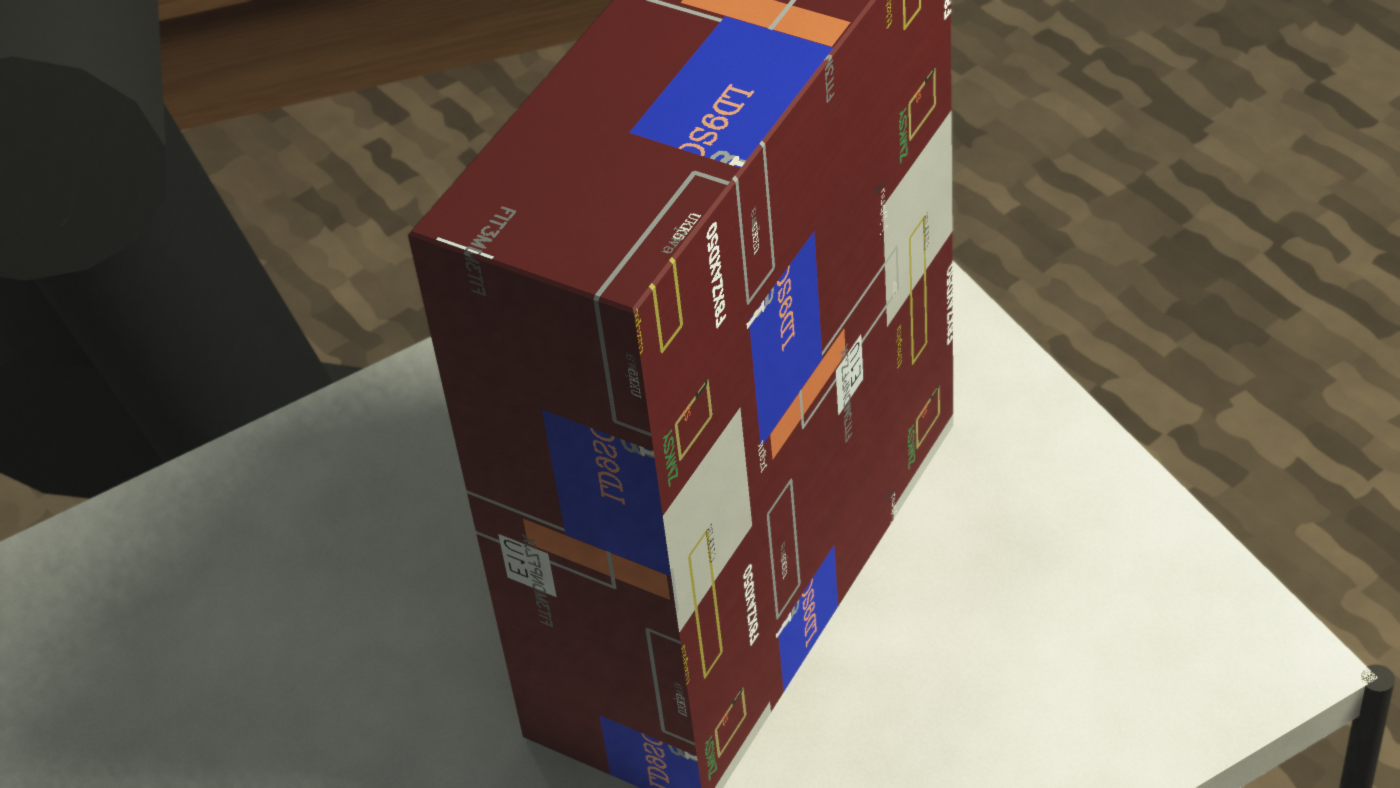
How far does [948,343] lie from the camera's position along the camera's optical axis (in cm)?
74.2

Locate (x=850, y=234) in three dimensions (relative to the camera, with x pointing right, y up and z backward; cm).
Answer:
(3.9, 4.1, -64.0)

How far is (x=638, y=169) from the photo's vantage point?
0.569 metres

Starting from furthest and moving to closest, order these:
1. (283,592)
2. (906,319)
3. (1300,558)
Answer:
(1300,558) > (283,592) > (906,319)

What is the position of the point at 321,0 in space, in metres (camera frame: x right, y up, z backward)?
(-0.386, 0.401, -2.539)

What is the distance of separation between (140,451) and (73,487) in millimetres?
38

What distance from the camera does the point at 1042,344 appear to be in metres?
2.159

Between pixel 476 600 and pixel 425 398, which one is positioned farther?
pixel 425 398

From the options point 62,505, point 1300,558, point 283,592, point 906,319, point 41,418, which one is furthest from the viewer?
point 62,505

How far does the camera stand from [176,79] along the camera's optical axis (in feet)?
8.110

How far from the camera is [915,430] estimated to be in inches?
29.14

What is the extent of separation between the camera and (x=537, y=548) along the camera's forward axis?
2.063 ft

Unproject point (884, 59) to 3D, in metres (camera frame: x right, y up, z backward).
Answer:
(0.046, 0.084, -0.622)

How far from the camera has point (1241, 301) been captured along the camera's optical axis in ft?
7.135

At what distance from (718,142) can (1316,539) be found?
4.956 ft

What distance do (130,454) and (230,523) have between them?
0.378 meters

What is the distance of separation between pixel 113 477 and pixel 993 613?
0.547 m

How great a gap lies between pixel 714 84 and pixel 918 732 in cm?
20.9

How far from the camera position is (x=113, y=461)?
3.714 ft

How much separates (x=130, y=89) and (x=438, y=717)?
288mm

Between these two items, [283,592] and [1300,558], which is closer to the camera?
[283,592]

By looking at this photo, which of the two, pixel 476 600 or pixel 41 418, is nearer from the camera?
pixel 476 600

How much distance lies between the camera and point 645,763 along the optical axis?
0.680 metres
